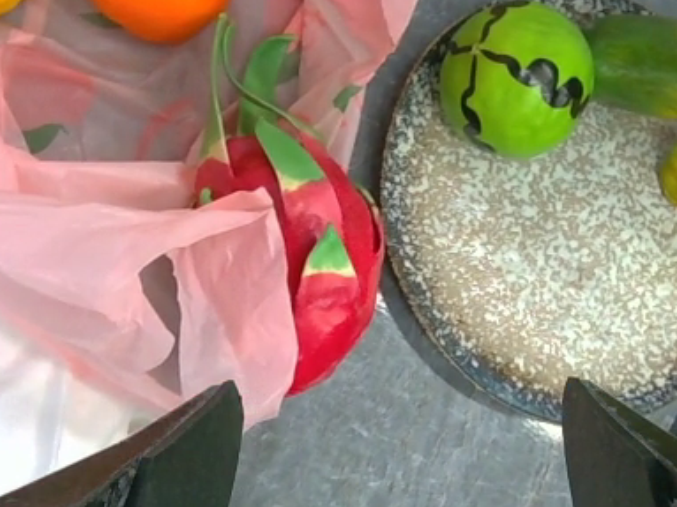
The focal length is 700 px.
Question: So to get the dragon fruit seen at (x=320, y=265) to the glittery dish seen at (x=575, y=327), are we moving it closer to the camera or farther from the camera?
Answer: Farther.

Question: Compared with the dragon fruit seen at (x=320, y=265), is the glittery dish seen at (x=575, y=327) further right or left in the photo?
Answer: Right.

